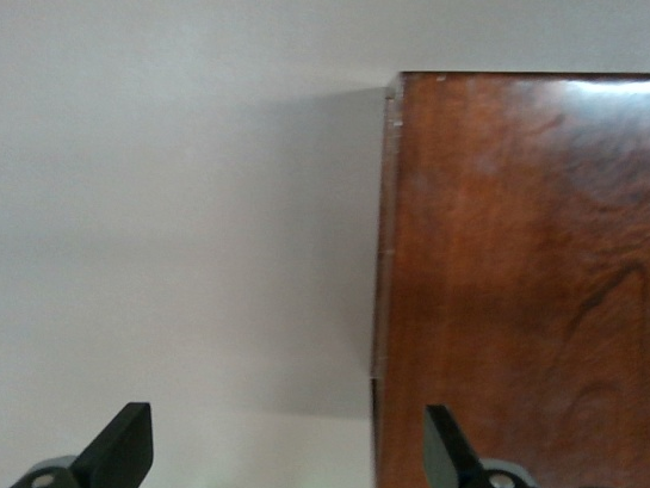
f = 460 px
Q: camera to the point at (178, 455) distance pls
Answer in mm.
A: 638
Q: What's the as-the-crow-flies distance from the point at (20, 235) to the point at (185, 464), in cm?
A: 38
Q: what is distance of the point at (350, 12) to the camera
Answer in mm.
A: 467
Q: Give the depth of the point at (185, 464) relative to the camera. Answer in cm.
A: 64
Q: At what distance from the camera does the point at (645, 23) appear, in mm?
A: 447
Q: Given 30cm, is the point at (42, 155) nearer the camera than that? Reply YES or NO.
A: NO
